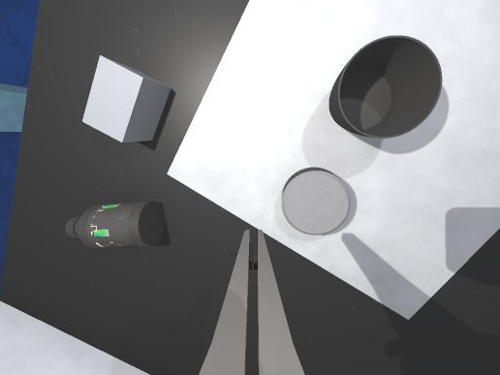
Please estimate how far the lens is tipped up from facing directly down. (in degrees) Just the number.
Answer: 17
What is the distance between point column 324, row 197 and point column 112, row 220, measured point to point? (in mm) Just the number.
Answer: 275
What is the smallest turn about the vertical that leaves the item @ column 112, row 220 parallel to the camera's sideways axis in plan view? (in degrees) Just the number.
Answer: 7
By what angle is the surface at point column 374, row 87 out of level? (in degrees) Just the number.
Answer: 0
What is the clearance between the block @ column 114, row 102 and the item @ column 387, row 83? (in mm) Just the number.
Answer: 205
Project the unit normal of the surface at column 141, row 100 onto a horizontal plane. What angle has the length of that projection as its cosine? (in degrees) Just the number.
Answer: 1
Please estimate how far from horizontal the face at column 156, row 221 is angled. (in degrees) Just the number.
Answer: 90
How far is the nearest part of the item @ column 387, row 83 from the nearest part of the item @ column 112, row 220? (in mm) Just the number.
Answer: 266
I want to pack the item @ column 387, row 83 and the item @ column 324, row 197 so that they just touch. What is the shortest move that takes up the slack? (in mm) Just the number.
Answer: 52
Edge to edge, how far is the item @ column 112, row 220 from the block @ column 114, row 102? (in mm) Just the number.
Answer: 84
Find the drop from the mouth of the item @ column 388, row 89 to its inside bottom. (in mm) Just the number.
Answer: 76
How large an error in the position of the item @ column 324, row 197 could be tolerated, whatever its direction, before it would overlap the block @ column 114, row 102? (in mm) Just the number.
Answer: 199
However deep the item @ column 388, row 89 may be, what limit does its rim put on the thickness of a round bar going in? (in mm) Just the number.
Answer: 81
